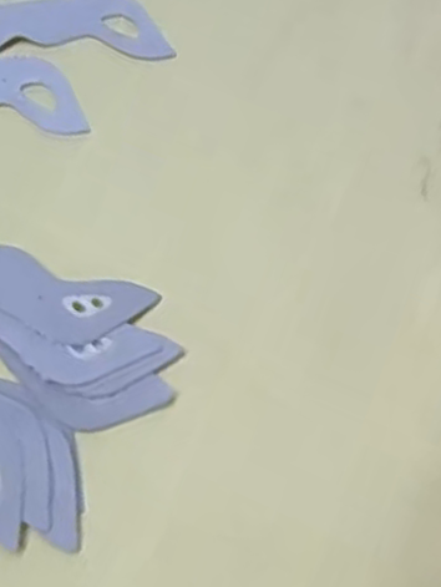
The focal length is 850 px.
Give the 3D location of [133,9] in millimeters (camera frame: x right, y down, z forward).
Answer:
(-38, -125, 362)

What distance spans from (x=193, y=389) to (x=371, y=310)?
7.4 centimetres

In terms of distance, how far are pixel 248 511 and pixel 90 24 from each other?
0.21m

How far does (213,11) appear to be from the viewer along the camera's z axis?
367 millimetres

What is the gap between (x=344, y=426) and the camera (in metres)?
0.33

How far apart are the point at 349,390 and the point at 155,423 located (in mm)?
73

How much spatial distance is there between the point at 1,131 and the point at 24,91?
0.02 meters

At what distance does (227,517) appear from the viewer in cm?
31.5

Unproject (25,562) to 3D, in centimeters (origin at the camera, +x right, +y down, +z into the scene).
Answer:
(-6.8, 9.3, 30.5)

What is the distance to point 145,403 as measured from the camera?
31.8 cm

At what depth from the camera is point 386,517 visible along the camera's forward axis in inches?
12.42

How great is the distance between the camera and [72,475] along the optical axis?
30.8cm

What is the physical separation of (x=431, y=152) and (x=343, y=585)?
0.17 meters

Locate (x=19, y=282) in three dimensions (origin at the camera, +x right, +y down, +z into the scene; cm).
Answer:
(-7.6, -0.4, 32.0)

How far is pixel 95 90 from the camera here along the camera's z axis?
13.85 inches

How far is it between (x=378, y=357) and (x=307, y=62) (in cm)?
12.9

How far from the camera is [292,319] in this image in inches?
13.19

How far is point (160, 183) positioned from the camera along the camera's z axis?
341 millimetres
